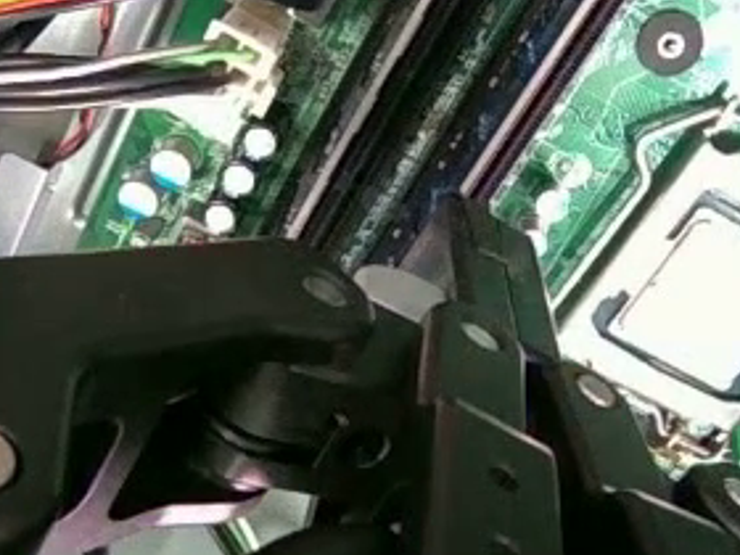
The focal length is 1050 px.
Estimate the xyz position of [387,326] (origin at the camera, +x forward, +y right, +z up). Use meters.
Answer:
(0.130, 0.002, -0.006)

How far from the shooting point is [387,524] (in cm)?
9.4

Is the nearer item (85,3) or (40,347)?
(40,347)

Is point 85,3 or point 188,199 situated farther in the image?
point 188,199

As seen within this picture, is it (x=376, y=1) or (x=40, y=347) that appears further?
(x=376, y=1)

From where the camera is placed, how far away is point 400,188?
202mm

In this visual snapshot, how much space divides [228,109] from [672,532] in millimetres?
112

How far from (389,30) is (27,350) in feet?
0.369

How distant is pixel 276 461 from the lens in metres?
0.113

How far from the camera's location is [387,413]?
115 mm

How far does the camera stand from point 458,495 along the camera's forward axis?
0.290 feet

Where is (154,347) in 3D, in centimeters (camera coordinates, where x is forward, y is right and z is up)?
(9.7, -2.0, -0.7)

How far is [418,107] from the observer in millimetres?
194

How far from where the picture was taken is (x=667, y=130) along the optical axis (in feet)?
0.644

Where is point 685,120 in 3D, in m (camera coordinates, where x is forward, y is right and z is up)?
(0.194, 0.059, 0.029)

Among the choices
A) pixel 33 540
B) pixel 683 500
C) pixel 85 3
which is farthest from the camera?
pixel 85 3

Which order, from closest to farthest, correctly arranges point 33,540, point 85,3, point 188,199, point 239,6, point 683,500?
1. point 33,540
2. point 683,500
3. point 85,3
4. point 239,6
5. point 188,199

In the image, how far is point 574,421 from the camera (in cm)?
12.3

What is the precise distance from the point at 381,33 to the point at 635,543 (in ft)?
0.375

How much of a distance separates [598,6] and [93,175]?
108 millimetres

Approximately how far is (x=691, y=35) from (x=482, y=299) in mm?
80

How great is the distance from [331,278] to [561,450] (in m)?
0.033

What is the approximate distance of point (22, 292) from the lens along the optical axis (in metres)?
0.094
